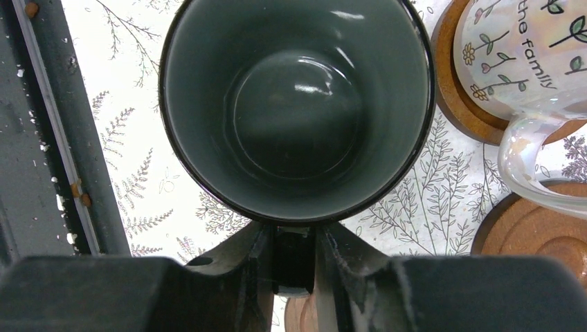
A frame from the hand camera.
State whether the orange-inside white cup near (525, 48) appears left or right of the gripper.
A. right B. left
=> A.
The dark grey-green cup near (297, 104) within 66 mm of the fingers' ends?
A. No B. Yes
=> B.
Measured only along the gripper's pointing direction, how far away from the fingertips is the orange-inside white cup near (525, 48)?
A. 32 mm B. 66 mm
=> A.
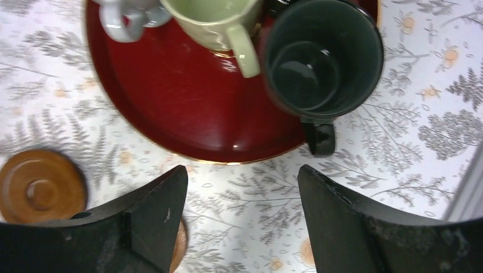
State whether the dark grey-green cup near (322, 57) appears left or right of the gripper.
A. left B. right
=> B.
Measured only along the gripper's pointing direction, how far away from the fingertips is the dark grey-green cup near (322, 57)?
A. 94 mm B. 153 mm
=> B.
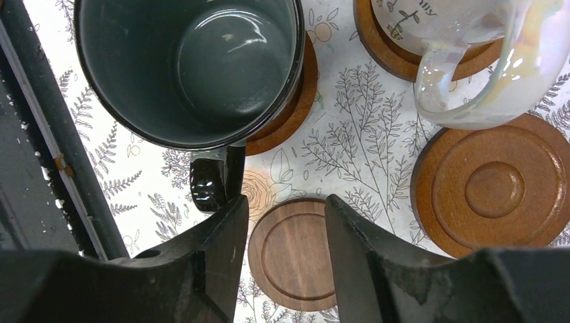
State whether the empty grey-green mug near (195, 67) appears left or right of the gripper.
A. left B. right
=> A.
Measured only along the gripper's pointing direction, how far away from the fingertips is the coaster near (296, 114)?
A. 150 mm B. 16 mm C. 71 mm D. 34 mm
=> C.
